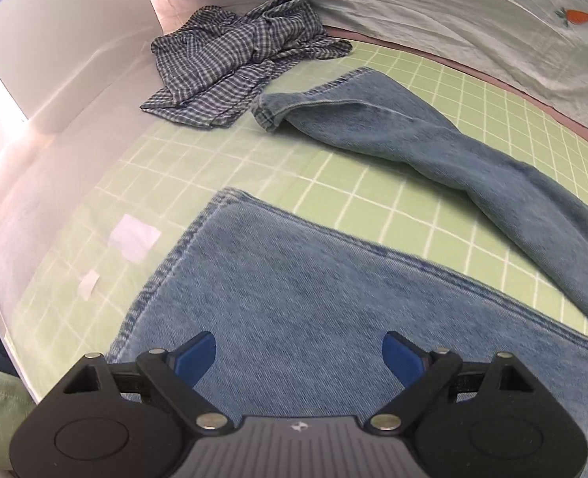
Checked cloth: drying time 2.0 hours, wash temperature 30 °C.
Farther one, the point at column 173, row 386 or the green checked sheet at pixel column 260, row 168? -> the green checked sheet at pixel column 260, row 168
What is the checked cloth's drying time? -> 2.0 hours
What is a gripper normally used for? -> It is used to grasp and move objects.
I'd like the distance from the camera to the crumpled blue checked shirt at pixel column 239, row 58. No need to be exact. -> 0.38m
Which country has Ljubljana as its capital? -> Ljubljana is the capital of Slovenia.
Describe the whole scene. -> Blue denim-like cloth is spread over a green surface marked with a pale grid, and a crumpled dark checked cloth lies near the back. A black gripper with blue pads reaches in from the bottom edge. Pale, smooth material surrounds the far and left sides of the surface.
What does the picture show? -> A black two-fingered gripper with blue pads is held over pieces of cloth on a green surface with a pale grid.
